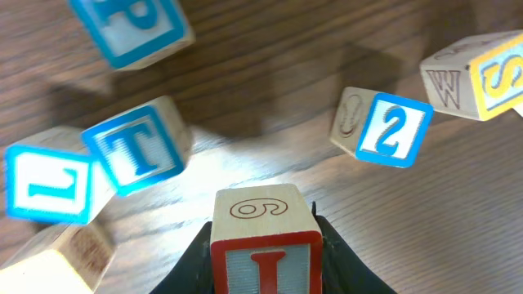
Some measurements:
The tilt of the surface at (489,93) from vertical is 89°.
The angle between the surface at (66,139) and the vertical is 3°.
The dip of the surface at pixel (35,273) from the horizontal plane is 5°.
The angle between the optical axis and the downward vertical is 19°.
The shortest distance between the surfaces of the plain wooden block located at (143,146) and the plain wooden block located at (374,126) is 69 millimeters.
